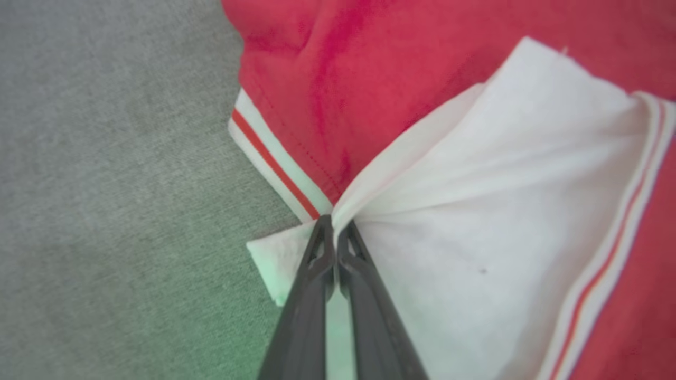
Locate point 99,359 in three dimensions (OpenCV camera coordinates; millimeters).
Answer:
(-98, 75, 101)

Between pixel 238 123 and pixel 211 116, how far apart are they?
0.037 feet

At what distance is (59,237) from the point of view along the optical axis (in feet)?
0.336

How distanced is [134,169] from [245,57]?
6.3cm

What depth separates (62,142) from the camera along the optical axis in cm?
10.3

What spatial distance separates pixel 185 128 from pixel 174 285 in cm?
6.3

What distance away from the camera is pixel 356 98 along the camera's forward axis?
10.5 cm

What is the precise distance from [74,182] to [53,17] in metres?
0.076

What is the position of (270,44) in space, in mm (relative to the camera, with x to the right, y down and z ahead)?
(-25, -55, 100)

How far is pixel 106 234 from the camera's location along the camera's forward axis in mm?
101

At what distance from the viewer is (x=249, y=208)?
99 mm

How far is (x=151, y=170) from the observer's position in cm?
10.1

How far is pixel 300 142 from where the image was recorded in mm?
103

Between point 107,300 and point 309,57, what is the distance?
5.08 inches

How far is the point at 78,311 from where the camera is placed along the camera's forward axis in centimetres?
10.2

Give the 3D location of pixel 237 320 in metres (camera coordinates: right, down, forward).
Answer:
(-0.037, 0.054, 0.100)

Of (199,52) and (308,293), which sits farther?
(199,52)

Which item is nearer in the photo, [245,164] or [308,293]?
[308,293]

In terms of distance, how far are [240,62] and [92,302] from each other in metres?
0.116

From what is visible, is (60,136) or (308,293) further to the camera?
(60,136)

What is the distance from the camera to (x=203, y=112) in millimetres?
100
